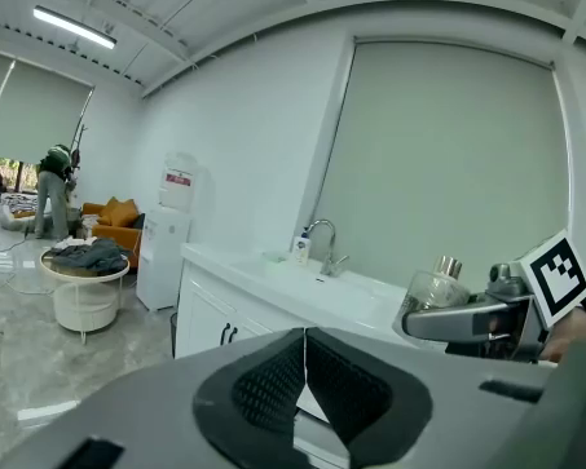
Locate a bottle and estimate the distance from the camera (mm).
(440, 288), 168 millimeters
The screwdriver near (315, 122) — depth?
I'd need a view that shows the screwdriver, and this one doesn't.
